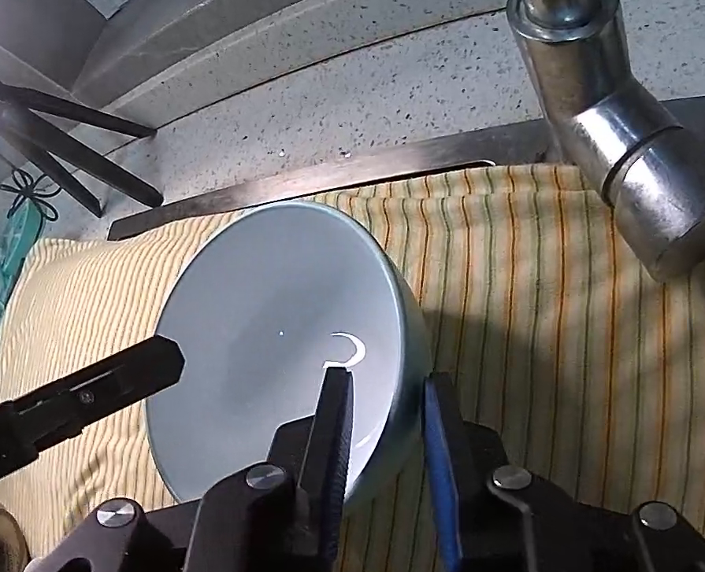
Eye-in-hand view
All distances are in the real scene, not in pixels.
**Compute the norm of the vector from point (476, 97) to point (475, 110).**
0.9 cm.

**I want to know how far the bowl at (268, 331) is from the camera.**
17.8 cm.

**What is the true 3D distance from the steel faucet at (614, 141) to the bowl at (268, 331)?**
13.4 cm.

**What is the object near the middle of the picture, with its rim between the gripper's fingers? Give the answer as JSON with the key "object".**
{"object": "bowl"}

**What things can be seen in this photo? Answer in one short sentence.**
A pale blue-grey bowl, a striped cloth, a shiny metal faucet, a speckled countertop and black gripper fingers are in view.

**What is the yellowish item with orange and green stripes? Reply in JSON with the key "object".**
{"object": "cloth"}

